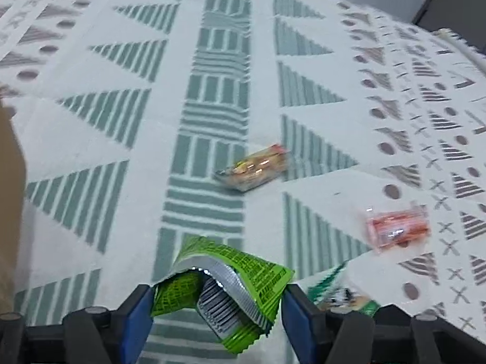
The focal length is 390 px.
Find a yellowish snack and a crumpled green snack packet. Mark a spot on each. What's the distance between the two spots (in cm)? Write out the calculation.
Yellowish snack: pixel (255, 167), depth ≈ 26.9 cm
Crumpled green snack packet: pixel (224, 286), depth ≈ 13.6 cm
Gap across the image ≈ 5.7 cm
Depth gap = 26.9 − 13.6 = 13.3 cm
Straight-line distance = √(gap across the image² + depth gap²) = √(5.7² + 13.3²) = 14.5 cm
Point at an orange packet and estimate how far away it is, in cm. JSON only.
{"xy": [398, 228], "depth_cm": 28.5}
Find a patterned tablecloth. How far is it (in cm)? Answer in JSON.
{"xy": [118, 59], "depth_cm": 32.2}
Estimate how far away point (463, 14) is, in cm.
108.8
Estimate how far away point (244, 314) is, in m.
0.137
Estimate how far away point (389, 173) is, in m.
0.321
